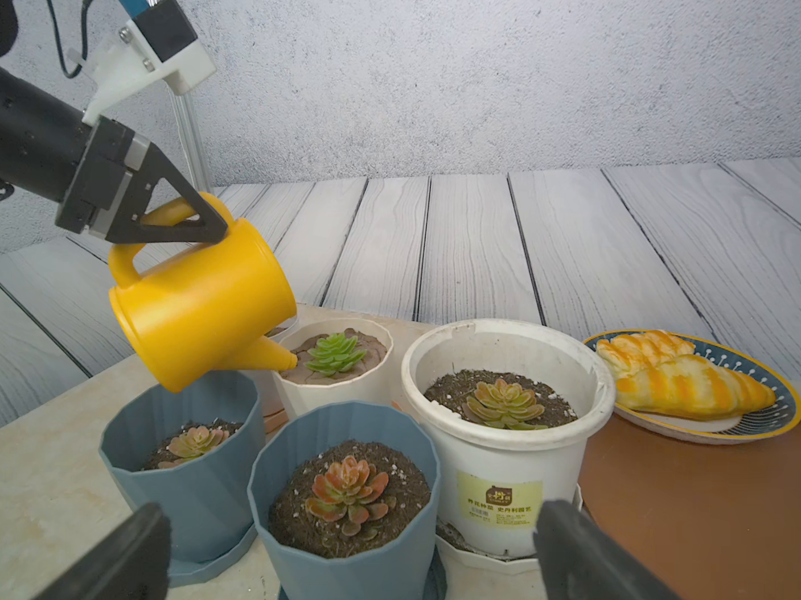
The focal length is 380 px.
- How far is the handle near column 176, row 211 displaced vertically from the end effector's aim, in the end effector frame (centimeters)?
- 1.0 cm up
- Could you tell me how far to the left or right the handle near column 176, row 211 is from the fingers (centimeters)?
- 13.4 cm to the left
- Tell me the along-axis distance from the gripper's tips to the handle near column 176, row 211. Use centimeters.
- 21.1 cm
